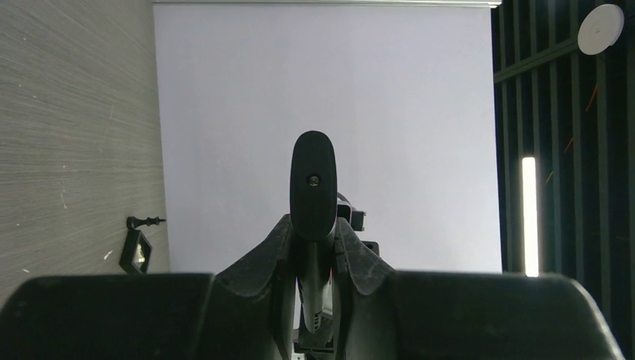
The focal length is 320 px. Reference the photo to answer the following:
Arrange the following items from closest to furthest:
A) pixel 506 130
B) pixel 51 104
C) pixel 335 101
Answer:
pixel 51 104 < pixel 335 101 < pixel 506 130

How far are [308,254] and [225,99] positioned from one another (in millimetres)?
798

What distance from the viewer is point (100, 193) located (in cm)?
50.3

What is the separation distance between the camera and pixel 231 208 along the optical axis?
0.846 metres

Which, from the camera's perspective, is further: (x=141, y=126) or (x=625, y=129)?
(x=625, y=129)

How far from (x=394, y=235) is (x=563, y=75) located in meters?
2.030

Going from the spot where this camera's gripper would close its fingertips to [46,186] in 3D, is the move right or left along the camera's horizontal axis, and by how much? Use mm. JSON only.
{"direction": "left", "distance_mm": 323}

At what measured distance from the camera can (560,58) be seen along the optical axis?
2.113 metres

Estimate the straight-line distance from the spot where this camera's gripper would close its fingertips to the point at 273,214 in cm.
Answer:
72.7

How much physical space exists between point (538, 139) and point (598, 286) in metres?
0.967

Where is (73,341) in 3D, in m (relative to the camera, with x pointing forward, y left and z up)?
(0.030, 0.023, -0.015)

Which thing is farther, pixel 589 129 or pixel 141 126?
pixel 589 129

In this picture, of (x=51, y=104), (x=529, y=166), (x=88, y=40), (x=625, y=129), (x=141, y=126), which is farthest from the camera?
(x=529, y=166)

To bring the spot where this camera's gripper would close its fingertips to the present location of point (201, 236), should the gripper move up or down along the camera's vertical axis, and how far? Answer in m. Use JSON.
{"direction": "down", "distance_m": 0.126}

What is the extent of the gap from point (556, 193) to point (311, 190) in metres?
2.510

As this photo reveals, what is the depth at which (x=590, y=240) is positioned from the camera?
1.898 metres

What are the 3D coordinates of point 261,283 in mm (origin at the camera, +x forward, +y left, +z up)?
(71, 12, -23)

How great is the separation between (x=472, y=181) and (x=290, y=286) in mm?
959

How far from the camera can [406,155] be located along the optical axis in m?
0.909

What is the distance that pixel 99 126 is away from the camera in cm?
51.1

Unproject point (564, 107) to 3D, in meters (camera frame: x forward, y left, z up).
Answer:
(2.088, -1.614, 0.477)

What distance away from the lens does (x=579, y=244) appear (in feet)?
6.241

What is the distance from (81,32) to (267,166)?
18.71 inches

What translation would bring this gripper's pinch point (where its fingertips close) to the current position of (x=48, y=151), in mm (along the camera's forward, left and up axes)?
(242, 326, 54)

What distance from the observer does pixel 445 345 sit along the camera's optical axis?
3.0cm

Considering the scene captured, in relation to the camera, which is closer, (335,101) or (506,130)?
(335,101)

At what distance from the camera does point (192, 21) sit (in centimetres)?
81.4
